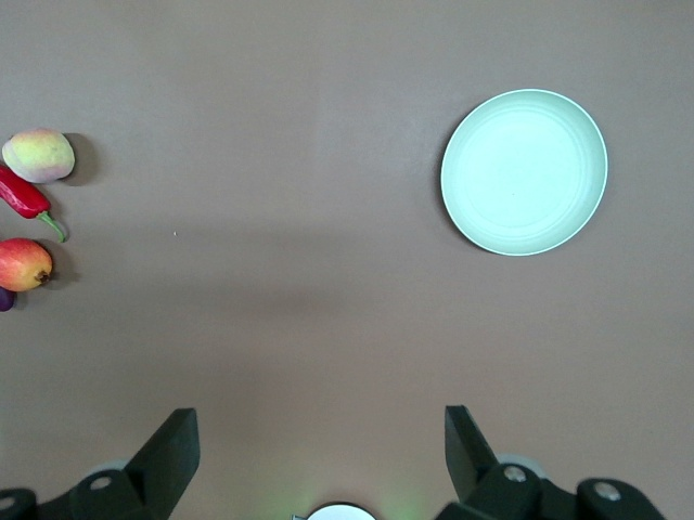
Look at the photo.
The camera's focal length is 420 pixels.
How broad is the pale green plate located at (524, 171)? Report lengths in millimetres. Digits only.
230

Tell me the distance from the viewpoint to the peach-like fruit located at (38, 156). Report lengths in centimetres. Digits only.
57.1

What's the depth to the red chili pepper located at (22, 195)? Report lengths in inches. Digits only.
24.0

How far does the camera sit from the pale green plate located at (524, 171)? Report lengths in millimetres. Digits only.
593

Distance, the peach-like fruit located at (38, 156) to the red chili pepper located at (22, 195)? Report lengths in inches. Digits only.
3.2

